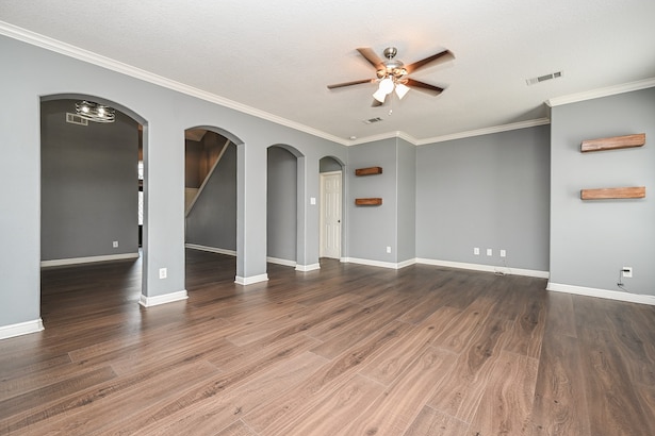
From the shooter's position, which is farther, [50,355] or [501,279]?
[501,279]

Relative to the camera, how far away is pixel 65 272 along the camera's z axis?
5308 mm

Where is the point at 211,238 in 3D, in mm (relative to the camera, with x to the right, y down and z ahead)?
(-3246, 582, 8111)

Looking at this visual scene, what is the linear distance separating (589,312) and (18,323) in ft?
19.2

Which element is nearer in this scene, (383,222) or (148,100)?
(148,100)

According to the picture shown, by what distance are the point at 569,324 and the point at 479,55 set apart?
2925mm

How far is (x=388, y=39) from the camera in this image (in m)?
2.70

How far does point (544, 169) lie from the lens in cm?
494

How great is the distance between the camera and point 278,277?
5.10 meters

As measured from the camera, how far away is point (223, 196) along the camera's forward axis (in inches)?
301

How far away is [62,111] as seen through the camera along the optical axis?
604cm

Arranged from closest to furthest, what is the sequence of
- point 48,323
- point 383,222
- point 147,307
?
point 48,323 → point 147,307 → point 383,222

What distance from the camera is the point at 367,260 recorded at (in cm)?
625

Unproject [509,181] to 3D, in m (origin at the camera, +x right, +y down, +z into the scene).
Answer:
(3.42, -0.69, 5.31)

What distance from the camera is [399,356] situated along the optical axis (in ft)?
7.45

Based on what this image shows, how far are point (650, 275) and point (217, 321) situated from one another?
5.23m

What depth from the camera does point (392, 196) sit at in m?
5.86

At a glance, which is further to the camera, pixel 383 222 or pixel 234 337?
pixel 383 222

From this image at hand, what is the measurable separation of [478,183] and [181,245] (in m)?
5.37

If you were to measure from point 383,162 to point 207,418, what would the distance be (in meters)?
5.30

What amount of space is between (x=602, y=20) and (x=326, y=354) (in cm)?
362

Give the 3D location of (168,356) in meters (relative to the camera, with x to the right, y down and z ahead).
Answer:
(-1.24, 1.09, 2.28)

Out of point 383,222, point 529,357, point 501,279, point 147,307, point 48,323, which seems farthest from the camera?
point 383,222
